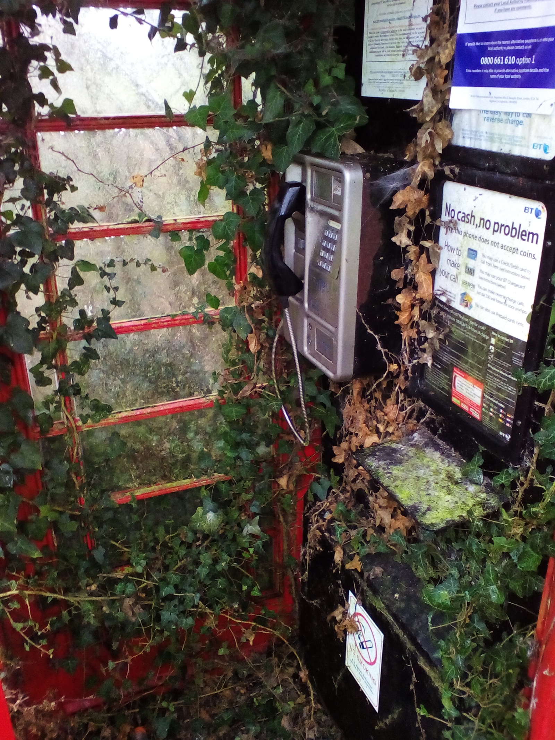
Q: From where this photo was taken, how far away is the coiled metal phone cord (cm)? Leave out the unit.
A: 164
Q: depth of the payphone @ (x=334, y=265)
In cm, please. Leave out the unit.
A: 141
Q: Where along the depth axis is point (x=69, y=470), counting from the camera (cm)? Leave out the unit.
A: 165
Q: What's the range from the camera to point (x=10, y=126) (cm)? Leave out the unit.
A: 143
